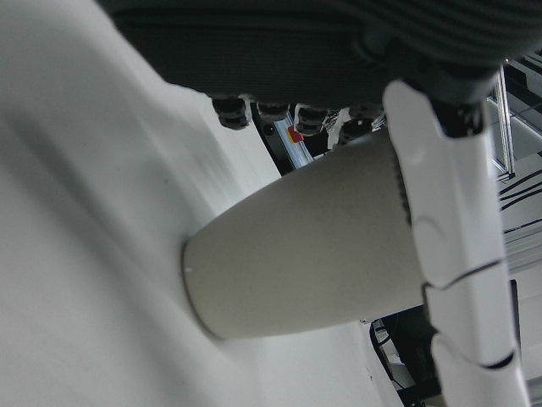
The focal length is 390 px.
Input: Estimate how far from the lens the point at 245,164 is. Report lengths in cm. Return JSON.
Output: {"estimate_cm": 36.3}
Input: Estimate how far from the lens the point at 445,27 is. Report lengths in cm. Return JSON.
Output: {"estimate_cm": 6.4}
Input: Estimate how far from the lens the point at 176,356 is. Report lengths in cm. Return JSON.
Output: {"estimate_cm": 14.9}
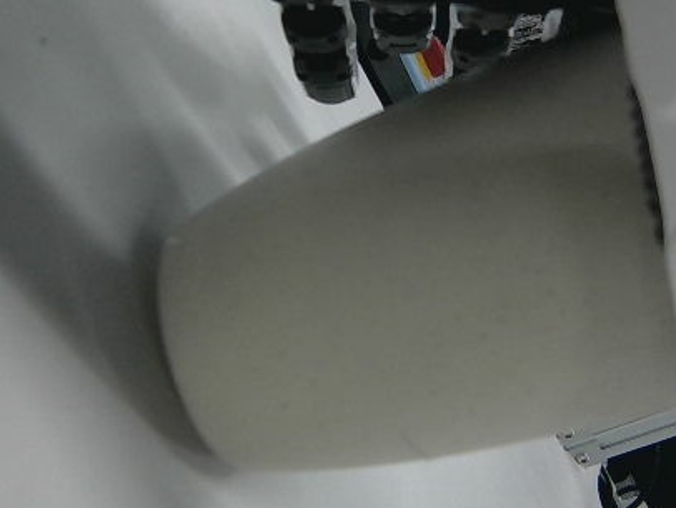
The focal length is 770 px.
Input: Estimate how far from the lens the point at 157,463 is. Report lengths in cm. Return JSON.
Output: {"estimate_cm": 14.5}
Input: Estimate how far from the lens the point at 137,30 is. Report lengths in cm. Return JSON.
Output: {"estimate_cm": 20.2}
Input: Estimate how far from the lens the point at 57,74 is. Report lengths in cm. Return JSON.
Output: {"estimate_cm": 16.1}
